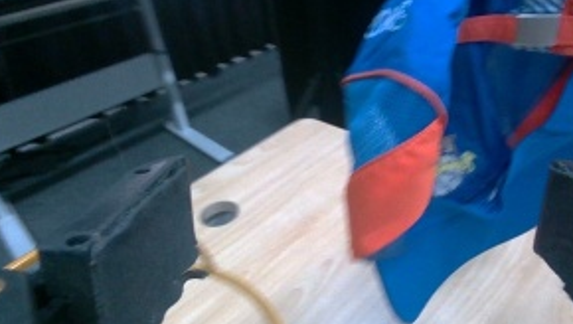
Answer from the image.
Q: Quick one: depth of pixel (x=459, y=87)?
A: 0.246 m
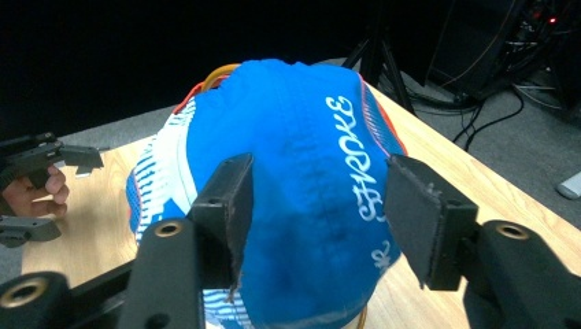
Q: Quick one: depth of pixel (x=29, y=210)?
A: 0.344 m
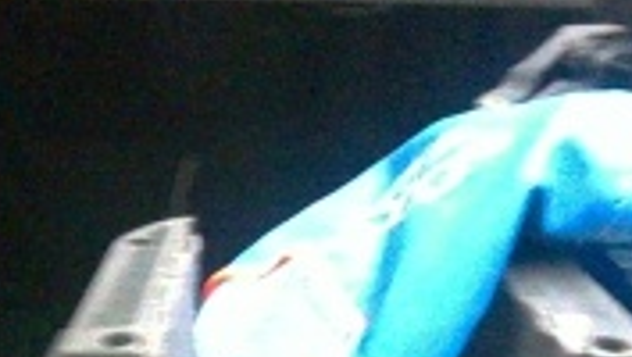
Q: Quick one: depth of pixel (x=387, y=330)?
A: 0.084 m
